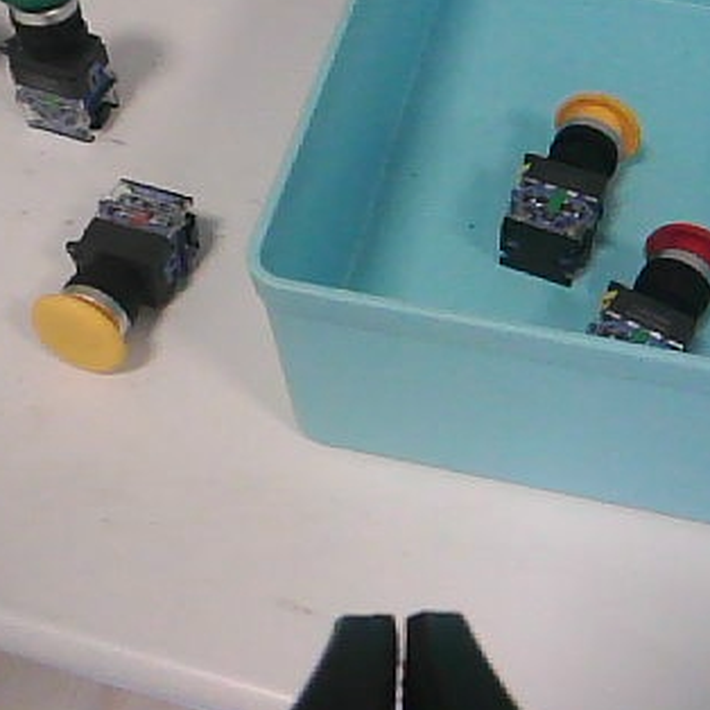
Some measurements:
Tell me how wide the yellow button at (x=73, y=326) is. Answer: 1.5 inches
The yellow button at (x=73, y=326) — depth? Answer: 16.5 inches
